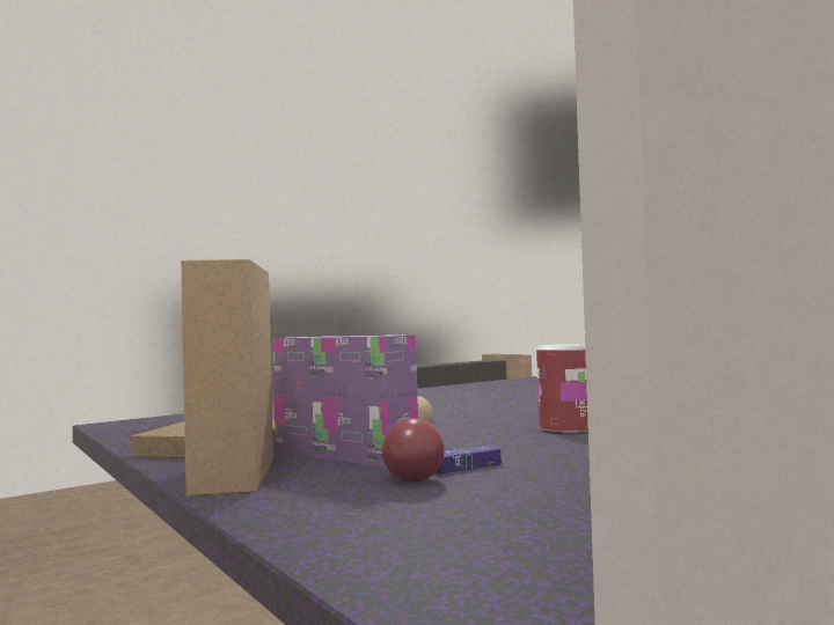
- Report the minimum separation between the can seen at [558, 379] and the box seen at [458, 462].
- Around 167 mm
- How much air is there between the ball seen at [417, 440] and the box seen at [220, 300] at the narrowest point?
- Around 112 mm
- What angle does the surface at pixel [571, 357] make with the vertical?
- Around 0°
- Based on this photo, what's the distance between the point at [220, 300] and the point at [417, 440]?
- Around 211 mm
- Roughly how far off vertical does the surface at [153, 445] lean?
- Around 0°
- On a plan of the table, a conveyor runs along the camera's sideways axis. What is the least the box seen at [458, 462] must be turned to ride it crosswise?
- Around 63°
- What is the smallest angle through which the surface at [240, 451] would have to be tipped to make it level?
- Around 90°
